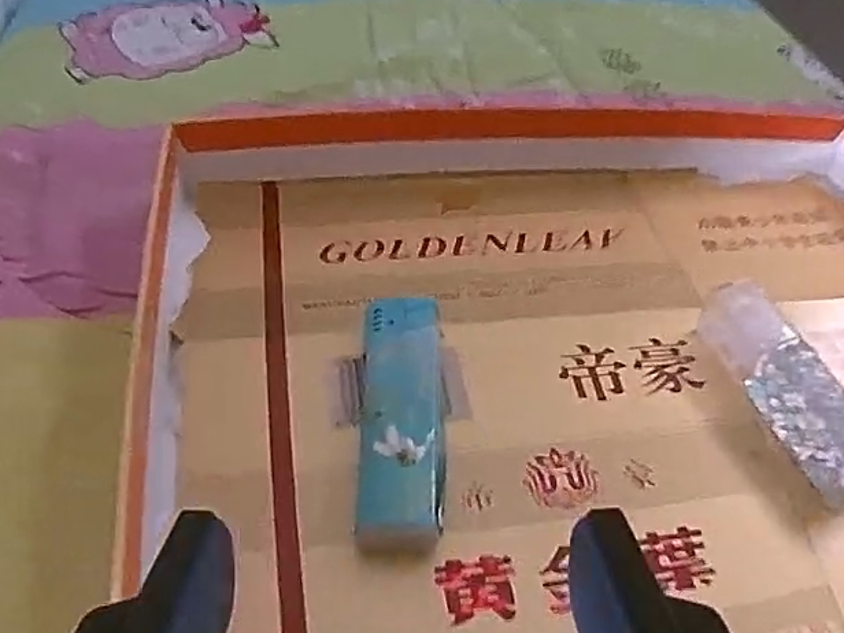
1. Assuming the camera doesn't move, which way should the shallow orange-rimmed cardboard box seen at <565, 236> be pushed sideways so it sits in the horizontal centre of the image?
Left.
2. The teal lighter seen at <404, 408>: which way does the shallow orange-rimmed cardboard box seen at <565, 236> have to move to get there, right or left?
Left.
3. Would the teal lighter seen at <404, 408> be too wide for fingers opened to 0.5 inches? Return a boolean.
True
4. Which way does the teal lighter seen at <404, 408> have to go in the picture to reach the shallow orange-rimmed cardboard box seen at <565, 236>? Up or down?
Up.
